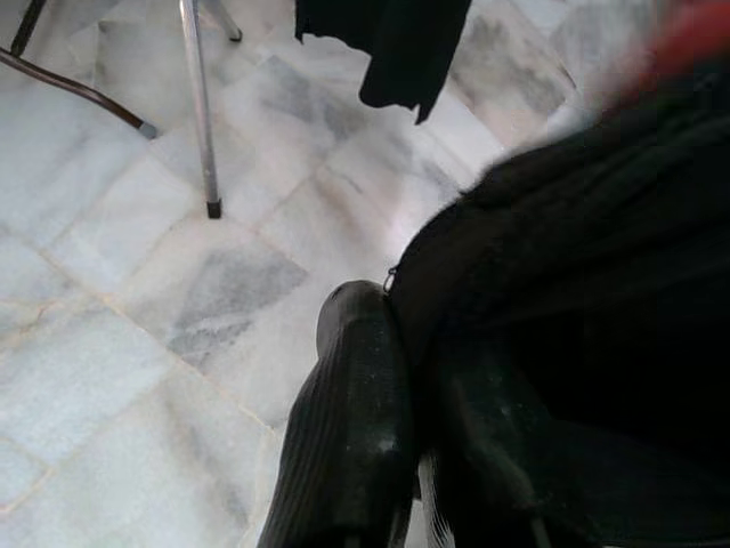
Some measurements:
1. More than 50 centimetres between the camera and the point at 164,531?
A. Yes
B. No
A. Yes
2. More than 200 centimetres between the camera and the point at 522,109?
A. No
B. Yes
A. No
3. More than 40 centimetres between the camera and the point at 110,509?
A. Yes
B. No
A. Yes
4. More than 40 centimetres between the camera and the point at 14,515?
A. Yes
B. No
A. Yes
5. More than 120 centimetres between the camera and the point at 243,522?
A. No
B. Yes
A. No
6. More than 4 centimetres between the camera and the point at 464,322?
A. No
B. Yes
B. Yes
